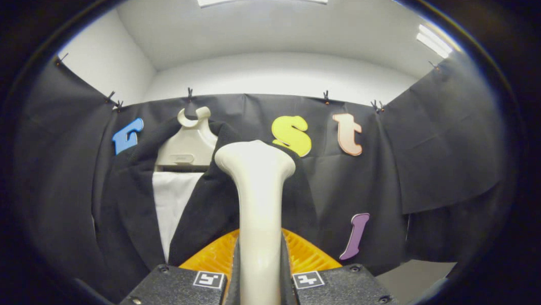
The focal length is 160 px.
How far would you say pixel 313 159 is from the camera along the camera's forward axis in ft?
2.433

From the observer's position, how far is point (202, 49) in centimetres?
135.2

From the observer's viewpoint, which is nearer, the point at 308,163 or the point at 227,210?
the point at 227,210

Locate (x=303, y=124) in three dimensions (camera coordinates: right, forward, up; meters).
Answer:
(0.167, 0.809, 0.164)

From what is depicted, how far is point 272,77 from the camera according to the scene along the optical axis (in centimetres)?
120.7

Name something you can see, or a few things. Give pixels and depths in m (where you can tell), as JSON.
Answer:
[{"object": "cream hanger", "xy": [189, 148]}, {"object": "white shirt", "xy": [172, 202], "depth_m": 0.197}, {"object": "black jacket", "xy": [136, 207], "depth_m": 0.170}, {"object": "cream garment steamer", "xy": [258, 223]}]

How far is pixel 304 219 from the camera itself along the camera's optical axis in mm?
204

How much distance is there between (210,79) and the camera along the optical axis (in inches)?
50.63

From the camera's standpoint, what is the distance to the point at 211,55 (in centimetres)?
145.2

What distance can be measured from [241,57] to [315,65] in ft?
2.421

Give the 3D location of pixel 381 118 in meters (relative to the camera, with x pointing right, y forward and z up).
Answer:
(0.727, 0.876, 0.272)

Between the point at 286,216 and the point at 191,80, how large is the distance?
1.649 m

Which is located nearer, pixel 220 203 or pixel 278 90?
pixel 220 203

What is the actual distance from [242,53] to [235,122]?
1.265m

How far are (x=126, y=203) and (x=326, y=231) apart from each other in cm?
71.7

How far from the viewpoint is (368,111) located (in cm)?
91.9

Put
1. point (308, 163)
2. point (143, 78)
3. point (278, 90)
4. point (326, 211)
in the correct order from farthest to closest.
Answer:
point (143, 78) > point (278, 90) > point (308, 163) > point (326, 211)

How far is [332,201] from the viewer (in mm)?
668
